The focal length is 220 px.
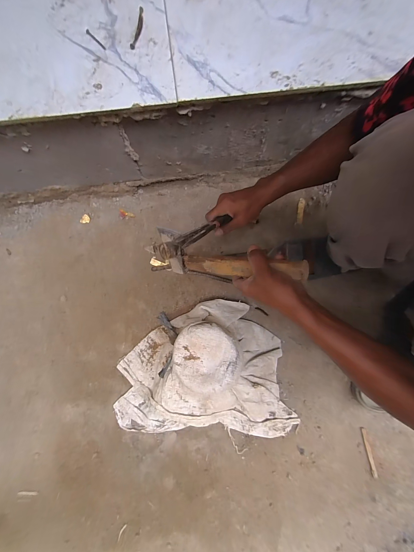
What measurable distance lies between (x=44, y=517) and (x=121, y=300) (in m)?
0.484

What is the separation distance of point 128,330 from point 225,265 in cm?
32.6

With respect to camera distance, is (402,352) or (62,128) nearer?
(62,128)

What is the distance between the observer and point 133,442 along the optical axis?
19.78 inches

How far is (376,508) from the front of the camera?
19.31 inches

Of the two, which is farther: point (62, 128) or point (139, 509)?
point (139, 509)

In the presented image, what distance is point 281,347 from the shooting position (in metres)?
0.547

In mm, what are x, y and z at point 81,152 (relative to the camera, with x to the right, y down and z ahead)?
(-265, -260, 467)

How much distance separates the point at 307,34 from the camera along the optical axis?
0.406 m

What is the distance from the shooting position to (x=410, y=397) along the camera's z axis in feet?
0.898

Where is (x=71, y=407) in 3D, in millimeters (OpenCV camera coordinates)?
(-317, 307, 518)

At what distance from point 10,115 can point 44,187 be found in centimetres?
21.1

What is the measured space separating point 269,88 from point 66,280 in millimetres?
608

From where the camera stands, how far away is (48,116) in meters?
0.367

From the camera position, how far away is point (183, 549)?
18.51 inches

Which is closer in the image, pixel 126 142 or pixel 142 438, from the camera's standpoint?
pixel 126 142

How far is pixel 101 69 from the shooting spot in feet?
1.254

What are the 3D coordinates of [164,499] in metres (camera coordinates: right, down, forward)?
(-0.094, 0.487, 0.483)

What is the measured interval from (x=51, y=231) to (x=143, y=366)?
0.432m

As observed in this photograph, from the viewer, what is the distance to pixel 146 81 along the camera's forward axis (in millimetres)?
380

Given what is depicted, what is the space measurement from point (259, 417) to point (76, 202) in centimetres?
71.0
